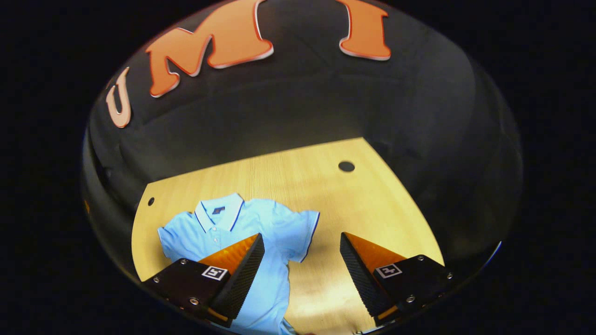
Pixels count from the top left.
which one closer to camera, the point at [199, 137] or the point at [324, 144]?
Answer: The point at [199, 137]
which one closer to camera, the point at [334, 191] or the point at [278, 63]?
Answer: The point at [278, 63]
which one closer to camera, the point at [174, 154] or the point at [271, 229]?
Answer: The point at [271, 229]
distance from camera to the point at [245, 123] in m?
Answer: Around 0.410 m
what is distance between the point at [278, 63] and the point at [271, 229]
Report lengths in m.
Answer: Around 0.464 m
Could you tell me how far apart the point at [174, 154] and the point at [199, 137] really are in m?
Answer: Around 0.148 m
